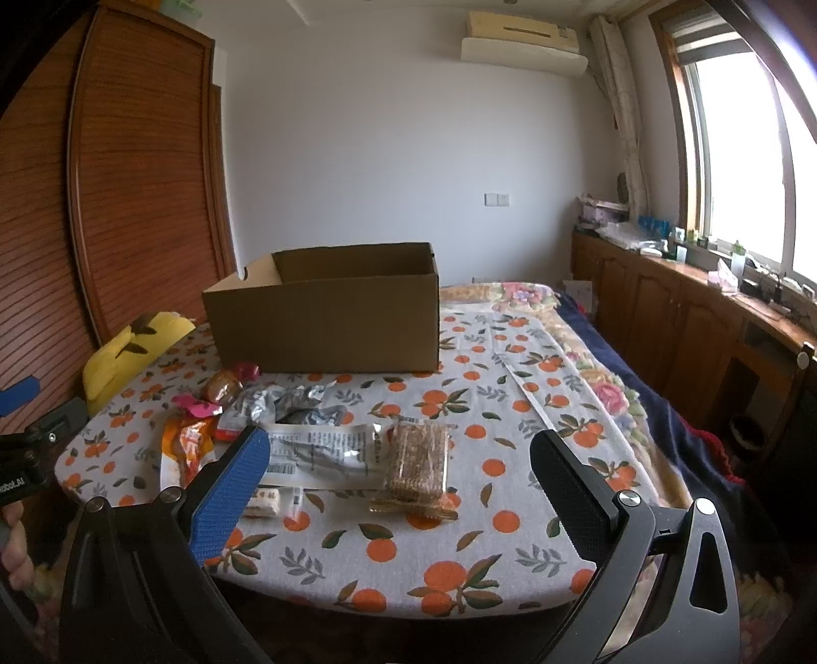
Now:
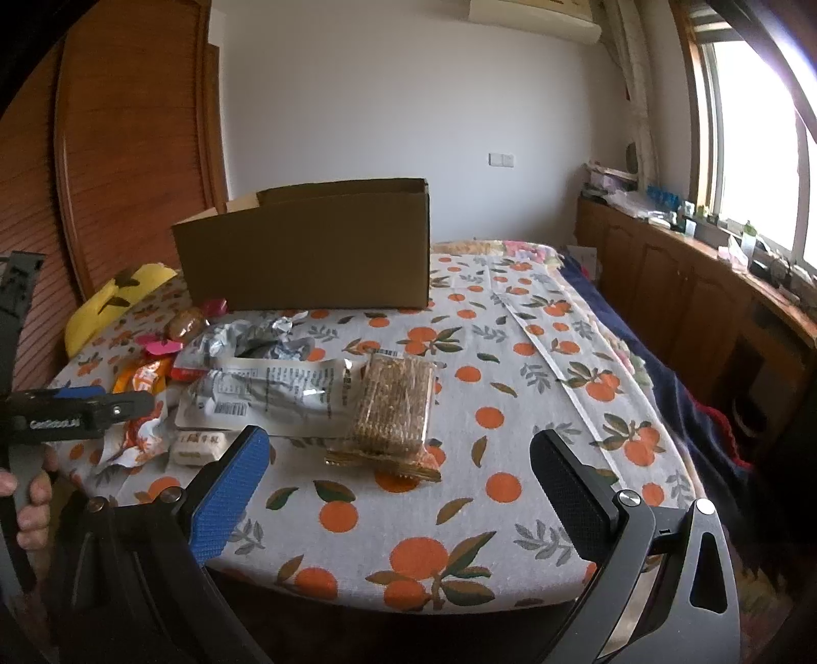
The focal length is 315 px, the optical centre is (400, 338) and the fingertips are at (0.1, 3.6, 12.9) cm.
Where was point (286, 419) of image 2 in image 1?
[330, 477]
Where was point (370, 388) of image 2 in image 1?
[401, 451]
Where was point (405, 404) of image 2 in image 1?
[428, 462]
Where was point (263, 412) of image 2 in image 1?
[309, 471]
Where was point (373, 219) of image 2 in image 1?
[390, 298]
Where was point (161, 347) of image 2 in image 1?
[203, 410]
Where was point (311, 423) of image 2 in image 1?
[351, 479]
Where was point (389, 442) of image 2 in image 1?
[418, 492]
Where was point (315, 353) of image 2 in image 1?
[346, 417]
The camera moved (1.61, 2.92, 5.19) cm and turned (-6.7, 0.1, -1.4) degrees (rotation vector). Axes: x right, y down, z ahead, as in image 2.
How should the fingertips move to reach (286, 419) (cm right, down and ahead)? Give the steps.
In image 1: (330, 477)
Lens distortion: small
Corrected for the turn = (330, 477) rotated by (6.7, -0.1, 1.4) degrees = (330, 433)
Shift in x = 330 - 286 = 44 px
Pixels from centre = 330 - 400 = -70 px
Depth = (focal length * move right - pixels from centre * move ahead) / shift = (315 * 1.61 - (-70) * 5.19) / 44 = (507.15 - (-363.3)) / 44 = 870.45 / 44 = 19.8 cm
Right of the camera ~ -7.7 cm
Down from the camera ~ 5.5 cm
Offset = (right, down, depth) - fingertips = (-7.7, 5.5, 19.8) - (0.1, 3.6, 12.9) = (-7.8, 1.9, 6.9) cm
Between the fingers? no
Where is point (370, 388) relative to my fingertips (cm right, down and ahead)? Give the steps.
In image 1: (401, 451)
Lens distortion: small
Corrected for the turn = (401, 451) rotated by (6.7, -0.1, 1.4) degrees = (398, 411)
Shift in x = 398 - 370 = 28 px
Pixels from centre = 398 - 400 = -2 px
Depth = (focal length * move right - pixels from centre * move ahead) / shift = (315 * 1.61 - (-2) * 5.19) / 28 = (507.15 - (-10.38)) / 28 = 517.53 / 28 = 18.5 cm
Right of the camera = (x - centre x) * depth / focal length = (370 - 400) * 18.5 / 315 = -1.8 cm
Down from the camera = (y - centre y) * depth / focal length = (388 - 338) * 18.5 / 315 = 2.9 cm
Offset = (right, down, depth) - fingertips = (-1.8, 2.9, 18.5) - (0.1, 3.6, 12.9) = (-1.9, -0.7, 5.6) cm
Between the fingers? no
